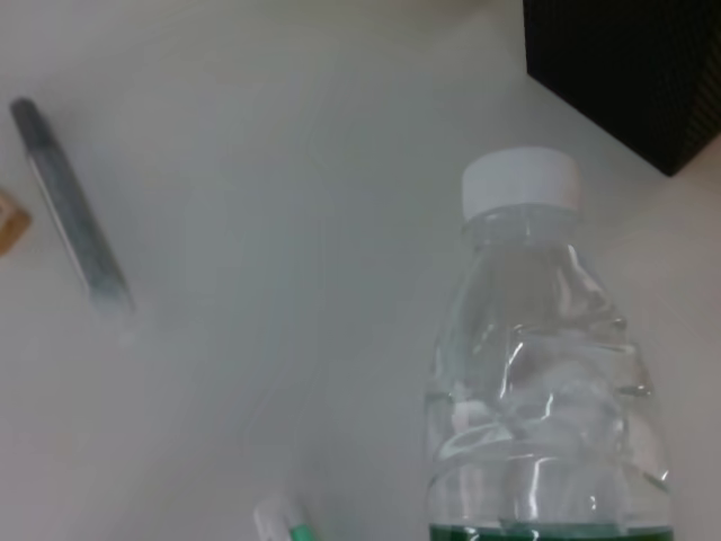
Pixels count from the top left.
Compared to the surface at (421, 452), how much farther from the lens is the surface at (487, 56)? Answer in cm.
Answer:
5.3 centimeters.
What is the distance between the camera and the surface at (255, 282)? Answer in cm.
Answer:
26.8 centimeters.
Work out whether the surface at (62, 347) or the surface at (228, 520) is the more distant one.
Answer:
The surface at (62, 347).
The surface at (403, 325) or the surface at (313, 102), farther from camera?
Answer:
The surface at (313, 102).
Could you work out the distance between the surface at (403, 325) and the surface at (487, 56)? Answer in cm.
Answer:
11.8 centimeters.
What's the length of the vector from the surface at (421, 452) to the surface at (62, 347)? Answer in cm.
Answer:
15.3 centimeters.
